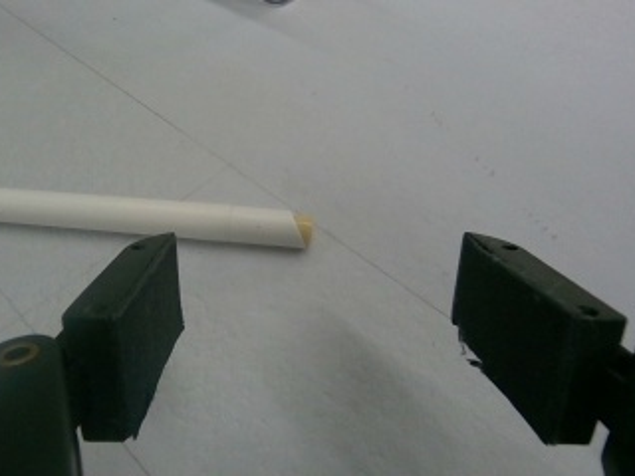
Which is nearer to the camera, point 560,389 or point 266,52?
point 560,389

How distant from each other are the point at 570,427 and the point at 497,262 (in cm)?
3.0

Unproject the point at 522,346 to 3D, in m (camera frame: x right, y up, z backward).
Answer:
(0.036, -0.019, -0.080)

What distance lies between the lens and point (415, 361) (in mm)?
137

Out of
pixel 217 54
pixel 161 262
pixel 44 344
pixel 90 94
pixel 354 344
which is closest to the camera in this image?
pixel 44 344

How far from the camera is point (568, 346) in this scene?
7.0 centimetres

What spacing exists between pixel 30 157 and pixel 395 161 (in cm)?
15.4

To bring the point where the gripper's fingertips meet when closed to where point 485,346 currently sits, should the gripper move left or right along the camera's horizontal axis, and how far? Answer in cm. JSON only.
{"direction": "right", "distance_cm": 3.5}

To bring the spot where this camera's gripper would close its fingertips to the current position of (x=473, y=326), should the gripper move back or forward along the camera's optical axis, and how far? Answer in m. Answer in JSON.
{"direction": "back", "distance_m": 0.019}

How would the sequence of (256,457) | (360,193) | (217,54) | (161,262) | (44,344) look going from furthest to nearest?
(217,54) → (360,193) → (256,457) → (161,262) → (44,344)

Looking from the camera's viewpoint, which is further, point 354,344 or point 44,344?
point 354,344

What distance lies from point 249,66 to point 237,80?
0.01 m

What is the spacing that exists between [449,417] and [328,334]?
0.04m

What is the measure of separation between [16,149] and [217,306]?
0.12 metres

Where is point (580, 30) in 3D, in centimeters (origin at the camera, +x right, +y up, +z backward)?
(15.3, 12.1, -26.5)

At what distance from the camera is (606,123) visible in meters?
0.22

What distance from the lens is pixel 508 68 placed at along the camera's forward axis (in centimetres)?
23.6

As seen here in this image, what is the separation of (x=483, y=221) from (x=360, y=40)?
5.08 inches

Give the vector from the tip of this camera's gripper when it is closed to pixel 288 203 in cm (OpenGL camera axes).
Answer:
(-1.0, 2.0, -5.6)

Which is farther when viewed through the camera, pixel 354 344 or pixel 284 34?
pixel 284 34

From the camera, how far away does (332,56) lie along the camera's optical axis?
0.23 meters

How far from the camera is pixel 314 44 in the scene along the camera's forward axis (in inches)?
9.25

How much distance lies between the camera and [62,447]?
47 mm

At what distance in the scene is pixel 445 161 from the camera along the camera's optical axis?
0.625 feet

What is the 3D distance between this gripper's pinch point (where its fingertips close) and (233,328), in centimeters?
4.2

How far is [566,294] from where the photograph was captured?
0.07 meters

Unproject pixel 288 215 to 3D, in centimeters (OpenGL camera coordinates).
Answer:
(-1.0, 0.8, -15.0)
